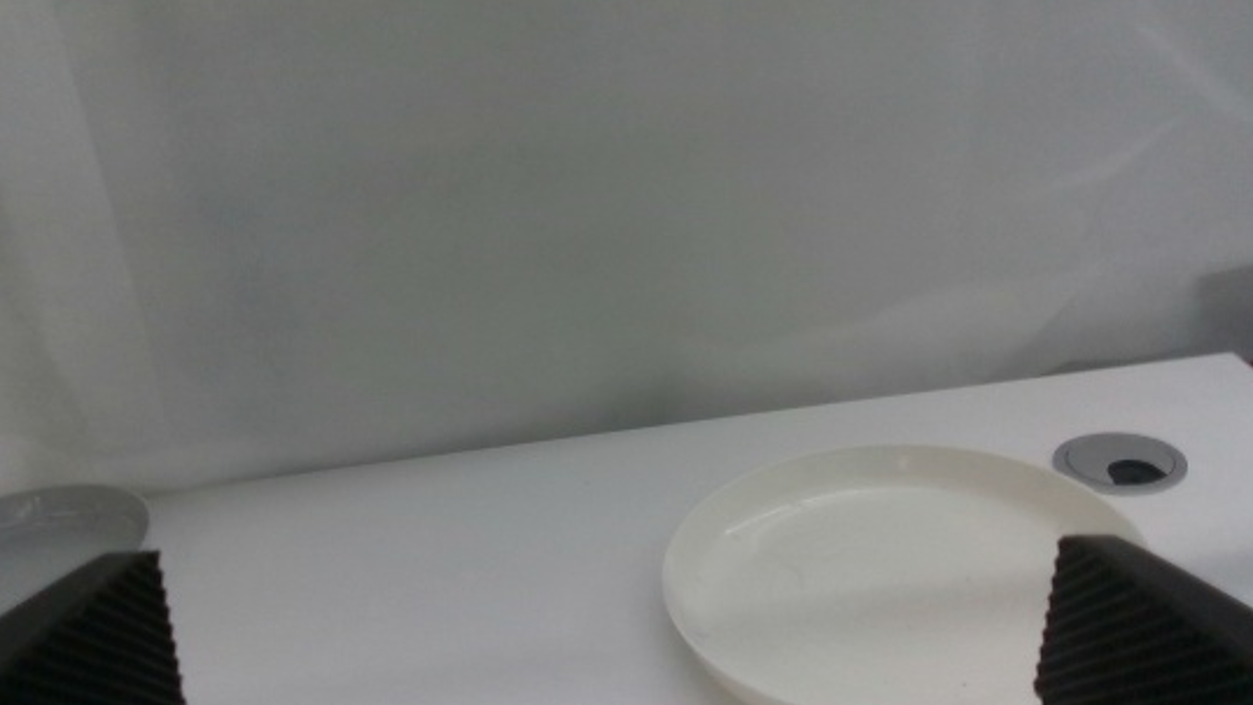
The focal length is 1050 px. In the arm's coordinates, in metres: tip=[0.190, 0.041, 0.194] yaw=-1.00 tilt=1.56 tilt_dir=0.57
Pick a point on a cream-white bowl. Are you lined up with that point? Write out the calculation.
Cream-white bowl: at (880, 587)
Where the gripper would land, going straight down: below the picture
Gap right in the picture ≈ 0.099 m
Gap up in the picture ≈ 0.268 m
Picture right, in the arm's axes = (cos(yaw), sin(yaw)) = (cos(-1.00), sin(-1.00)) = (0.540, -0.841)
Picture up, in the arm's axes = (-sin(yaw), cos(yaw)) = (0.841, 0.540)
Move = gap right × picture right + gap up × picture up = 0.099 × (0.540, -0.841) + 0.268 × (0.841, 0.540) = (0.279, 0.061) m
New position = tip + move = (0.190, 0.041) + (0.279, 0.061) = (0.469, 0.102) m
Distance to move = √(0.279² + 0.061²) = 0.286 m
Lined up (within 0.02 m)? 0.286 ≥ 0.02, so no
